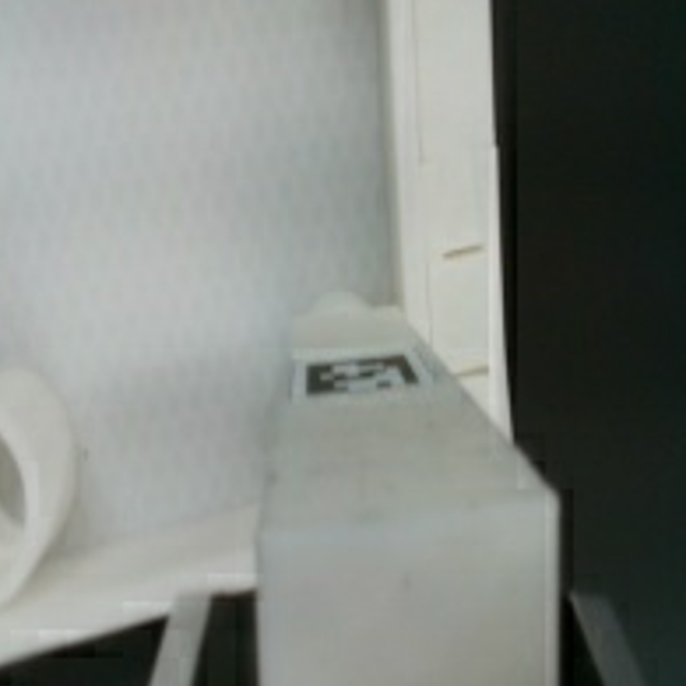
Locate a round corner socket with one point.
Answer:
(5, 483)

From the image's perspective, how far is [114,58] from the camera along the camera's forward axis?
17.0 centimetres

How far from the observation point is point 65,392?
0.584ft

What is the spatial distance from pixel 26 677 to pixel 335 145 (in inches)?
5.69

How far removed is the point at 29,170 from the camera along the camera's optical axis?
0.172 m

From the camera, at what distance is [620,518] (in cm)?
19.1

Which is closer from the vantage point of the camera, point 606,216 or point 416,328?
point 416,328

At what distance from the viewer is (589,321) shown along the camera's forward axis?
7.27 inches

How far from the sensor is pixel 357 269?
17.8 centimetres

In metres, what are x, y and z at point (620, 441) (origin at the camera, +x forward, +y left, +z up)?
(0.188, -0.095, -0.019)

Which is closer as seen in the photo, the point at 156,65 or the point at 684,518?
the point at 156,65

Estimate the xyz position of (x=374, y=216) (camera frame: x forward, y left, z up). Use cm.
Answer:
(17.7, -1.0, 2.3)

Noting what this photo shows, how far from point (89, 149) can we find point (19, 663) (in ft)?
0.330

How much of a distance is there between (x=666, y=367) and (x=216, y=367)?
15.1 cm

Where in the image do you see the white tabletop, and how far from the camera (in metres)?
(202,202), 0.175 metres

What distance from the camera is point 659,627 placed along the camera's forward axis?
0.195 m

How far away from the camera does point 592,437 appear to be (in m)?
0.188

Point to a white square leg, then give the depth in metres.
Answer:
(392, 554), 0.061 metres

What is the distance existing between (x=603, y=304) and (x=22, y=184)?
0.186m

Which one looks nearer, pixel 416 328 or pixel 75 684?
pixel 416 328
